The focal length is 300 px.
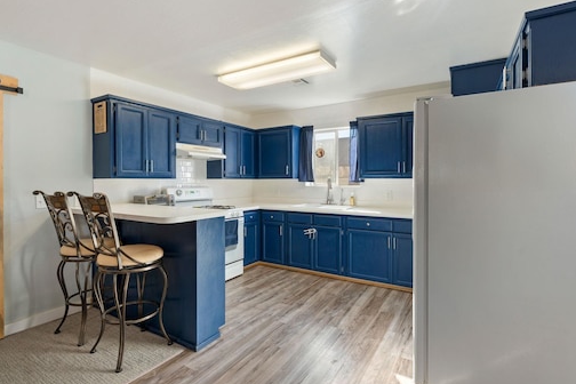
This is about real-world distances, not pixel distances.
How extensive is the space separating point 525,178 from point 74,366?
118 inches

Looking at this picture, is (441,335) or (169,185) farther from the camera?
(169,185)

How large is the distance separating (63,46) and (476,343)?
379cm

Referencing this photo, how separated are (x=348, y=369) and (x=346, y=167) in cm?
308

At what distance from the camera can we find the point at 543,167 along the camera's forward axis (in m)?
1.44

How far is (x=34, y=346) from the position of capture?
2398 millimetres

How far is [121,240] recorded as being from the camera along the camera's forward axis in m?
2.83

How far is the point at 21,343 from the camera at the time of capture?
245 centimetres

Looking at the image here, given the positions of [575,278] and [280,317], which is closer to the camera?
[575,278]

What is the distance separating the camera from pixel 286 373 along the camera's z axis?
2.06 meters

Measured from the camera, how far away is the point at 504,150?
1.52 m

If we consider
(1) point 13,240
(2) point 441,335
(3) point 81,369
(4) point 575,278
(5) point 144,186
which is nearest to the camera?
(4) point 575,278

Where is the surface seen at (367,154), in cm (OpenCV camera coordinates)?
(109, -52, 410)

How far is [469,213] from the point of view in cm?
162

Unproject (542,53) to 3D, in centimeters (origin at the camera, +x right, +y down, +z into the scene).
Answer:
(135, -74, 156)

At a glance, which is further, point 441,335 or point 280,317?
point 280,317

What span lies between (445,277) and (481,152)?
0.72m

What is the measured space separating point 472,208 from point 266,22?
74.4 inches

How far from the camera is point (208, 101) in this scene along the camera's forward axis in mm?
4492

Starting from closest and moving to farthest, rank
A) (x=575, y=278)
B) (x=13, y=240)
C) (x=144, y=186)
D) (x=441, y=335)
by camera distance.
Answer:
(x=575, y=278)
(x=441, y=335)
(x=13, y=240)
(x=144, y=186)

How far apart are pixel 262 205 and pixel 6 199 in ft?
9.89

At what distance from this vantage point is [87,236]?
3063 millimetres

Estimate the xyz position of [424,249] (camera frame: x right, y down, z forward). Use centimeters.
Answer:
(81, 34, 179)
